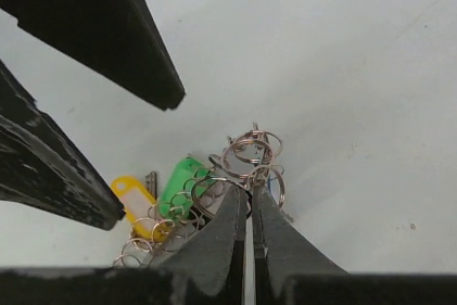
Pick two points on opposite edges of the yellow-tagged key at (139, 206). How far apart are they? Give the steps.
Actual size ≈ 4.9 cm
Edge pixels: (123, 176), (157, 240)
Apparent size = √((157 − 123)² + (240 − 176)²) = 72 px
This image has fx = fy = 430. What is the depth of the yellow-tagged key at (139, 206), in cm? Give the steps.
Depth = focal length × actual size / apparent size = 430 × 4.9 / 72 = 29.3 cm
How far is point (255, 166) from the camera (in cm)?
30.7
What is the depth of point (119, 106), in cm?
33.2
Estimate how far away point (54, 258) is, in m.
0.271
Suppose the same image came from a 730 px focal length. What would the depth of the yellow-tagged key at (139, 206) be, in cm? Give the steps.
Depth = focal length × actual size / apparent size = 730 × 4.9 / 72 = 49.7 cm
